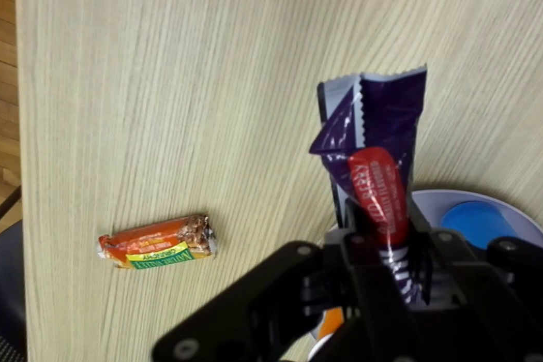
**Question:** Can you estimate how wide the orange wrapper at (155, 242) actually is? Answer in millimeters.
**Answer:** Around 44 mm across.

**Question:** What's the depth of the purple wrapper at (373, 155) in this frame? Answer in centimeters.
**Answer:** Around 13.1 cm.

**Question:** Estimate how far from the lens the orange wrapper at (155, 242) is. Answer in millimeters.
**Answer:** 376 mm or so.

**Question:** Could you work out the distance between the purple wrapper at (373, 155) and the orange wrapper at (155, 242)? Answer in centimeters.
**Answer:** Roughly 30.8 cm.

